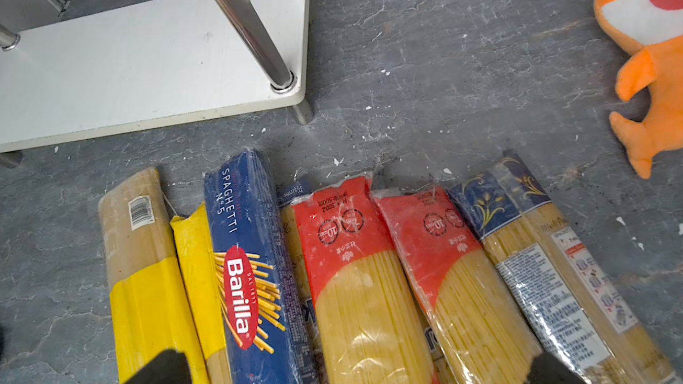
Query: A person stands in front of the camera, facing it. Which of their hands, left or right, is farther from the orange plush shark at <681, 32>?
a) right
b) left
Result: a
Query: Would turning the camera right swing it away from or toward the orange plush shark at <681, 32>?
a) toward
b) away from
Result: a
Query: If you convert top-origin pixel y to y-up coordinates using y' = height - y, which has the larger y', the dark-blue Barilla pack at <251, 287> or the orange plush shark at <681, 32>?
a) the orange plush shark
b) the dark-blue Barilla pack
Result: a
Query: Taking the dark-blue Barilla pack at <251, 287> as zero, is the gripper's sideways error toward the camera's left or right?
a) left
b) right
Result: b
